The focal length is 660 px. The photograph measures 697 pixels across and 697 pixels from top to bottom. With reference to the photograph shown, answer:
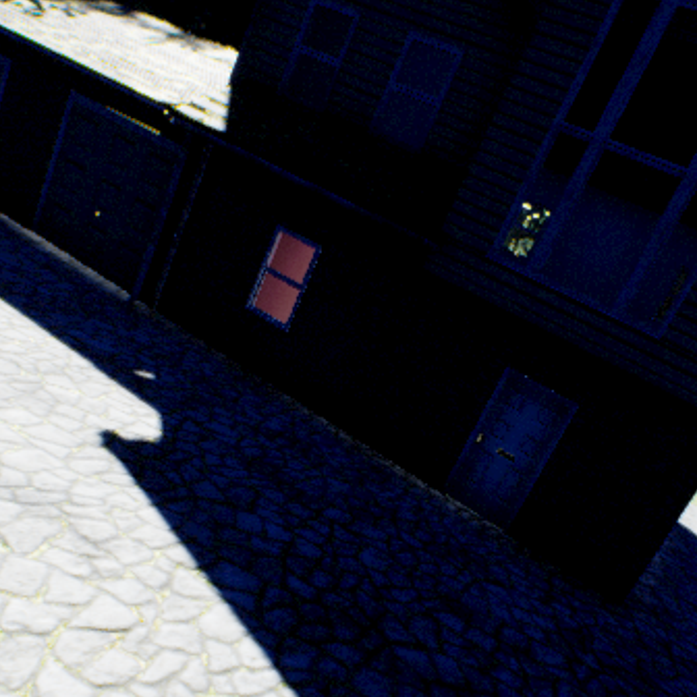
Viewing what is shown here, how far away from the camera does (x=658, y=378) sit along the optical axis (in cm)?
798

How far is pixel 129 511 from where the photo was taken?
5964 millimetres

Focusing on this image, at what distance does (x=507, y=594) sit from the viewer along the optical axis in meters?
7.67

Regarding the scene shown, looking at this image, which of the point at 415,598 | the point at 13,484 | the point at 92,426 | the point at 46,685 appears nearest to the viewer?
the point at 46,685

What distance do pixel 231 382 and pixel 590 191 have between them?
13.1 m

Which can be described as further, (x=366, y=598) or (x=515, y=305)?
(x=515, y=305)

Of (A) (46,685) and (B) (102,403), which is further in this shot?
(B) (102,403)

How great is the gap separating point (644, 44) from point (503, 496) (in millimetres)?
6159

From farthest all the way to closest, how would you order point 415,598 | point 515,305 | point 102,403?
point 515,305
point 102,403
point 415,598

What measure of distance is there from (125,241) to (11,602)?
10916mm

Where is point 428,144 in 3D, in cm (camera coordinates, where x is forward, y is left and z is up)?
(1109, -129, 307)

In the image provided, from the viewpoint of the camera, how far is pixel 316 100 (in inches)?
582

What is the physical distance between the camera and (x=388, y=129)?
17193mm

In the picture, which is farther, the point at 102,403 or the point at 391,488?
the point at 391,488

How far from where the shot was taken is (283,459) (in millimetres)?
8859

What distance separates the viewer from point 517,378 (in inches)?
393

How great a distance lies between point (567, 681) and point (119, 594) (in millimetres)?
4474

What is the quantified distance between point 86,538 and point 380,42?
30.6 ft

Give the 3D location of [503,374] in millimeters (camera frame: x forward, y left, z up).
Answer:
(10102, -2373, -441)

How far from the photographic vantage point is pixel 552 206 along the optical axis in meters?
20.1

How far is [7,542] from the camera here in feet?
15.9

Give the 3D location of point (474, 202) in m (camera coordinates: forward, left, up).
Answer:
(9.40, -1.72, 1.89)

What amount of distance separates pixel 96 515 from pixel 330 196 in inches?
238
